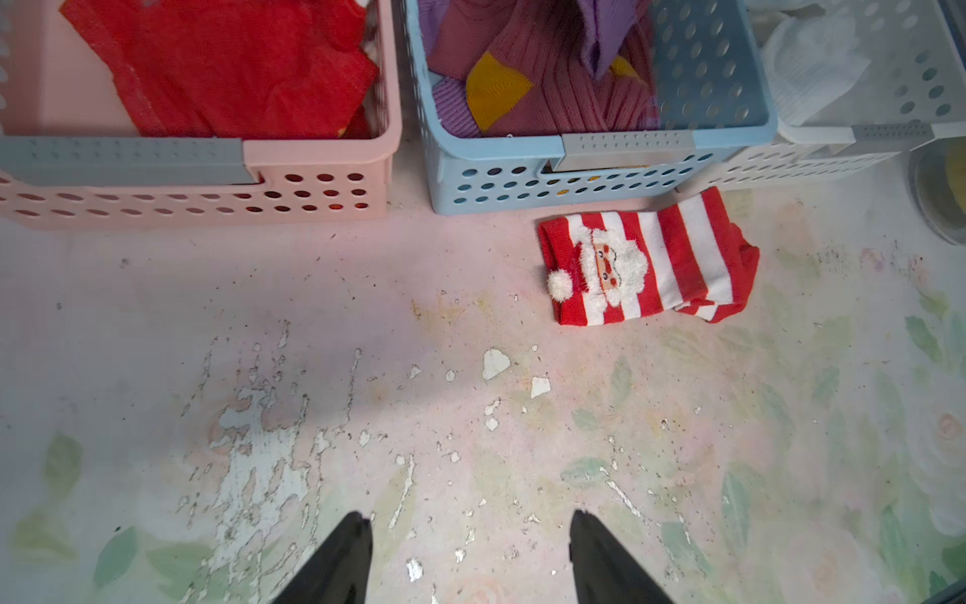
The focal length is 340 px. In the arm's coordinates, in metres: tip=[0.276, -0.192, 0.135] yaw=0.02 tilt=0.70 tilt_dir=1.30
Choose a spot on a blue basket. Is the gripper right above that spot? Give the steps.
Blue basket: at (692, 145)
Going straight down, the gripper lands at: (427, 448)
Offset right in the picture ≈ 0.132 m
Offset up in the picture ≈ 0.154 m
Picture right, in the arm's axes = (cos(yaw), sin(yaw)) = (cos(0.02), sin(0.02)) = (1.000, 0.020)
Picture up, in the arm's axes = (-sin(yaw), cos(yaw)) = (-0.020, 1.000)
Move = offset right × picture right + offset up × picture up = 0.132 × (1.000, 0.020) + 0.154 × (-0.020, 1.000) = (0.129, 0.157) m
Goal = tip + move = (0.276, -0.192) + (0.129, 0.157) = (0.405, -0.035) m
Length of the move = √(0.129² + 0.157²) = 0.203 m
Lined up (within 0.02 m)? 0.203 ≥ 0.02, so no
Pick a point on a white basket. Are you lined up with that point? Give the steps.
White basket: at (850, 129)
Going straight down, the gripper lands at: (427, 448)
Offset right in the picture ≈ 0.257 m
Offset up in the picture ≈ 0.185 m
Picture right, in the arm's axes = (cos(yaw), sin(yaw)) = (cos(0.02), sin(0.02)) = (1.000, 0.020)
Picture up, in the arm's axes = (-sin(yaw), cos(yaw)) = (-0.020, 1.000)
Move = offset right × picture right + offset up × picture up = 0.257 × (1.000, 0.020) + 0.185 × (-0.020, 1.000) = (0.253, 0.190) m
Goal = tip + move = (0.276, -0.192) + (0.253, 0.190) = (0.529, -0.002) m
Length of the move = √(0.253² + 0.190²) = 0.316 m
Lined up (within 0.02 m)? 0.316 ≥ 0.02, so no
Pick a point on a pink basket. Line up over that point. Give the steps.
Pink basket: at (293, 187)
Going straight down, the gripper lands at: (427, 448)
Offset right in the picture ≈ -0.076 m
Offset up in the picture ≈ 0.130 m
Picture right, in the arm's axes = (cos(yaw), sin(yaw)) = (cos(0.02), sin(0.02)) = (1.000, 0.020)
Picture up, in the arm's axes = (-sin(yaw), cos(yaw)) = (-0.020, 1.000)
Move = offset right × picture right + offset up × picture up = -0.076 × (1.000, 0.020) + 0.130 × (-0.020, 1.000) = (-0.079, 0.128) m
Goal = tip + move = (0.276, -0.192) + (-0.079, 0.128) = (0.197, -0.064) m
Length of the move = √((-0.079)² + 0.128²) = 0.150 m
Lined up to begin with (within 0.02 m)? 0.150 ≥ 0.02, so no
